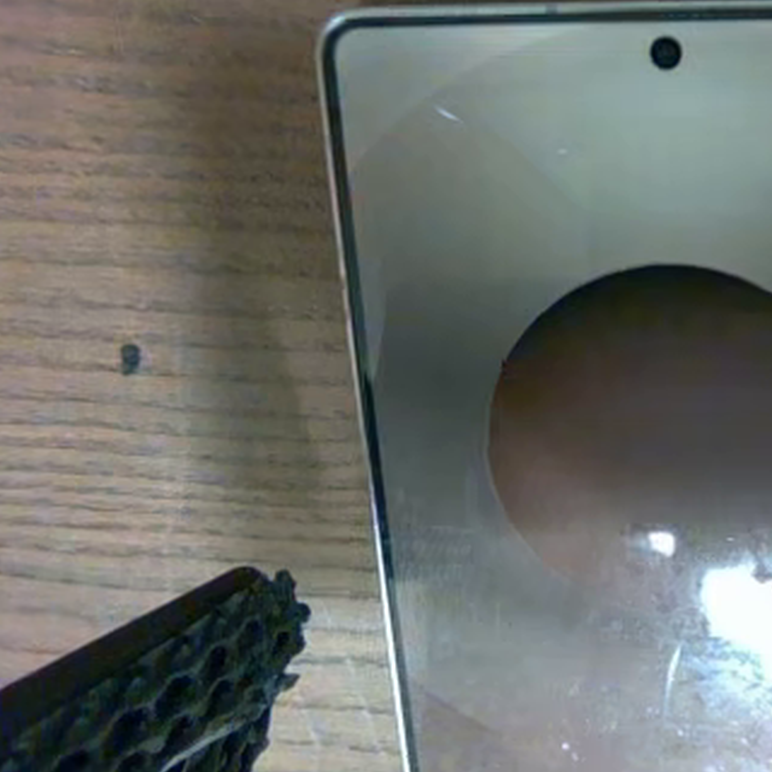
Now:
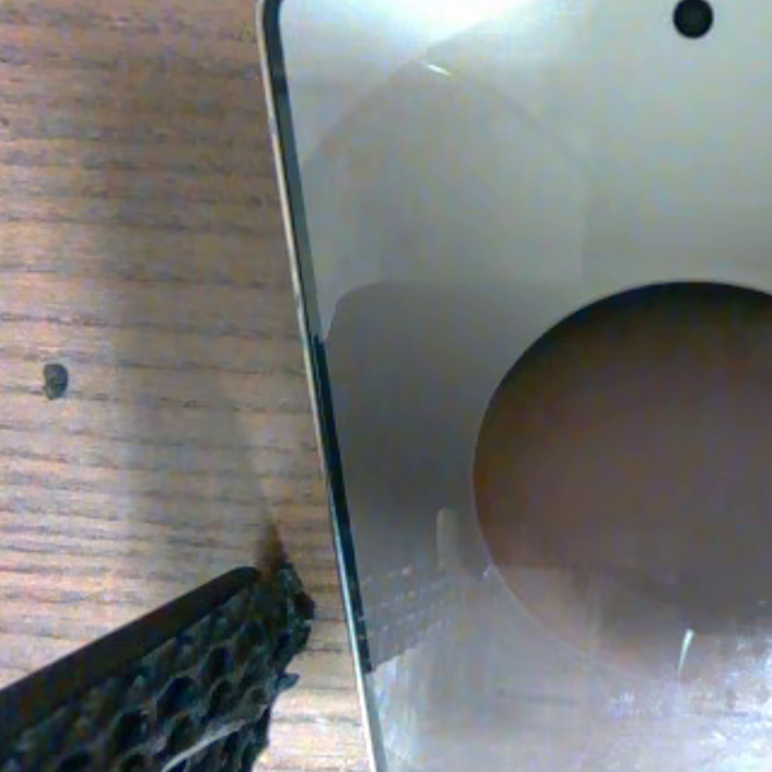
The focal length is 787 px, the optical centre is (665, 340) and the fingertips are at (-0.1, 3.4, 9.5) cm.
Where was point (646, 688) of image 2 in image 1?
[632, 617]
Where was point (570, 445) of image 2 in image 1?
[568, 405]
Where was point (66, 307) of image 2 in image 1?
[142, 294]
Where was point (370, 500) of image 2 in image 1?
[400, 461]
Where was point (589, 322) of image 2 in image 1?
[585, 299]
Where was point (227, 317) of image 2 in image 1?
[280, 301]
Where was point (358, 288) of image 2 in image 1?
[395, 280]
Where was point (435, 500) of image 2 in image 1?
[455, 460]
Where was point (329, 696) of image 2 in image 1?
[357, 639]
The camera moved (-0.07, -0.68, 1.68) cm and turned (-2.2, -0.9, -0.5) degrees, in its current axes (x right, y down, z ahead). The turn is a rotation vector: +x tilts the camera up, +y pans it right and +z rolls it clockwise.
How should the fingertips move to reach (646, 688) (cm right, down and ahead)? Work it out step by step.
In image 1: (632, 617)
Lens distortion: small
With the camera's turn undone = (632, 617) rotated by (2.2, 0.9, 0.5) degrees = (642, 583)
Parallax in y = 583 - 688 = -105 px
Pixels from centre = 583 - 340 = 243 px
Depth = (focal length * move down - pixels from centre * move ahead) / parallax = (787 * (-0.68) - 243 * 1.68) / (-105) = (-535.16 - 408.24) / (-105) = -943.4 / (-105) = 9.0 cm
Right of the camera = (x - centre x) * depth / focal length = (646 - 665) * 9.0 / 787 = -0.2 cm
Down from the camera = (y - centre y) * depth / focal length = (688 - 340) * 9.0 / 787 = 4.0 cm
From the fingertips = (right, down, depth) - fingertips = (-0.2, 4.0, 9.0) - (-0.1, 3.4, 9.5) = (-0.1, 0.6, -0.5) cm
Between the fingers? yes
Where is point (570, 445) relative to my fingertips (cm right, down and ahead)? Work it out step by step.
In image 1: (568, 405)
Lens distortion: small
With the camera's turn undone = (568, 405) rotated by (2.2, 0.9, 0.5) degrees = (580, 374)
Parallax in y = 374 - 445 = -71 px
Pixels from centre = 374 - 340 = 34 px
Depth = (focal length * move down - pixels from centre * move ahead) / parallax = (787 * (-0.68) - 34 * 1.68) / (-71) = (-535.16 - 57.12) / (-71) = -592.28 / (-71) = 8.3 cm
Right of the camera = (x - centre x) * depth / focal length = (570 - 665) * 8.3 / 787 = -1.0 cm
Down from the camera = (y - centre y) * depth / focal length = (445 - 340) * 8.3 / 787 = 1.1 cm
From the fingertips = (right, down, depth) - fingertips = (-1.0, 1.1, 8.3) - (-0.1, 3.4, 9.5) = (-0.9, -2.3, -1.2) cm
Between the fingers? no
